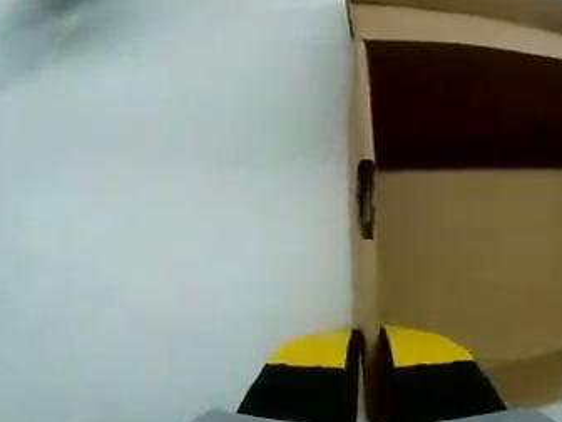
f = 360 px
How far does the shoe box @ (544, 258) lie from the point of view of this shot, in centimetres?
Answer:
16.4 centimetres
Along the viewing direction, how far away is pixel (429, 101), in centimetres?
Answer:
15.9 centimetres
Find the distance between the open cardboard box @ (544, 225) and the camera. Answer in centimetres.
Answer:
17.1 centimetres
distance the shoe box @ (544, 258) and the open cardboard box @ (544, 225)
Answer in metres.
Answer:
0.022 metres
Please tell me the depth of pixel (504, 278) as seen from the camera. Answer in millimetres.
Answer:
166 millimetres
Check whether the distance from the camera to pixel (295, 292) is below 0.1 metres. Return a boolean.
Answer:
False
